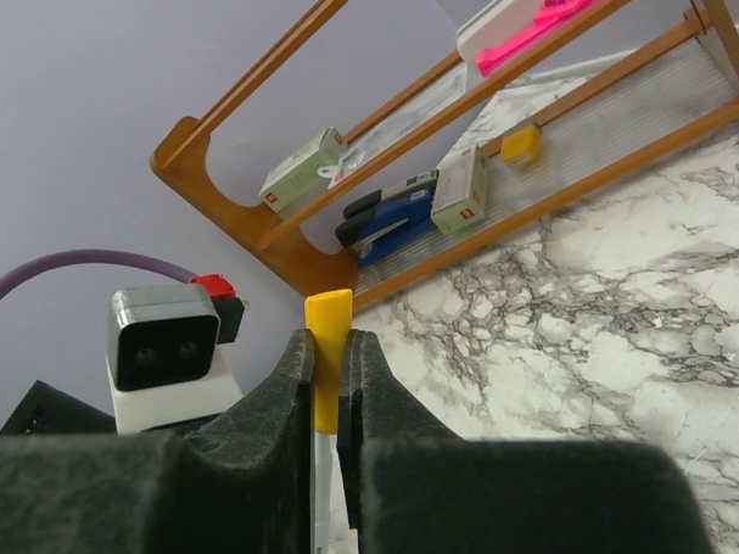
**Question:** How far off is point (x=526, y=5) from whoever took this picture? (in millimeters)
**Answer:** approx. 457 millimeters

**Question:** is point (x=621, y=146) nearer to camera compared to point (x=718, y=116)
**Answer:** no

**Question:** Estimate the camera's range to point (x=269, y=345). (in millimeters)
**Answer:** approx. 783 millimeters

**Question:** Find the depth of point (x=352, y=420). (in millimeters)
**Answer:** approx. 86 millimeters

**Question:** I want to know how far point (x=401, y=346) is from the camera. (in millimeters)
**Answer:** approx. 575 millimeters

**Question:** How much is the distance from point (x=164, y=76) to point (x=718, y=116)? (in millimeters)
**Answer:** approx. 606 millimeters

